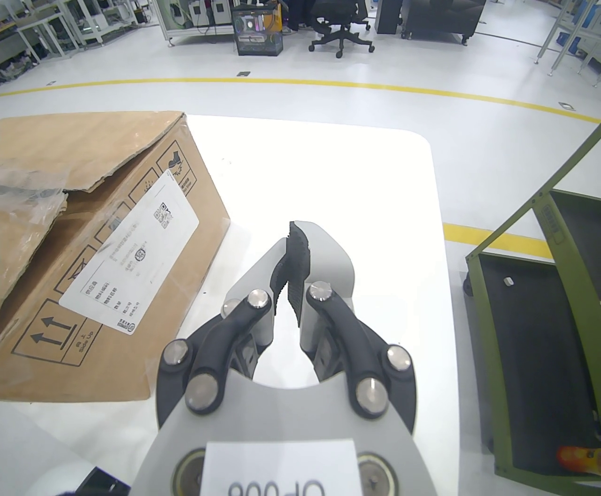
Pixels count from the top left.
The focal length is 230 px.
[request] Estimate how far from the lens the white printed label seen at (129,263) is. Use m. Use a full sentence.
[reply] The white printed label seen at (129,263) is at a depth of 0.176 m.
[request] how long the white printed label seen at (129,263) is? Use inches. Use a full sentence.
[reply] From one end to the other, the white printed label seen at (129,263) is roughly 5.1 in.
